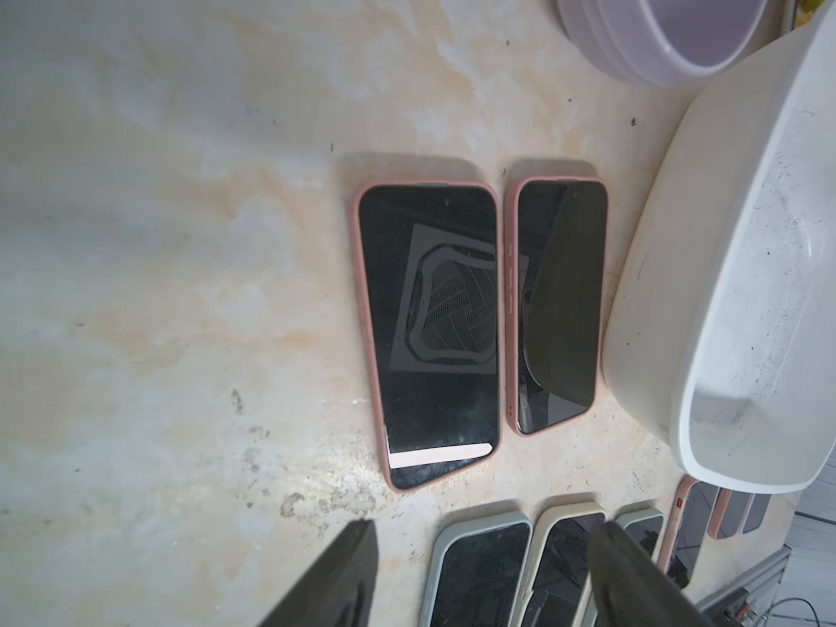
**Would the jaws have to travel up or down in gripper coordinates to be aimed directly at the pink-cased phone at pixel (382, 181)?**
up

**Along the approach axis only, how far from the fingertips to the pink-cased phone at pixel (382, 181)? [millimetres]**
102mm

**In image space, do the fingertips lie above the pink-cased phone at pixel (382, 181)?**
no

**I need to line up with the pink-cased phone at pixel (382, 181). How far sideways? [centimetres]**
4cm to the left

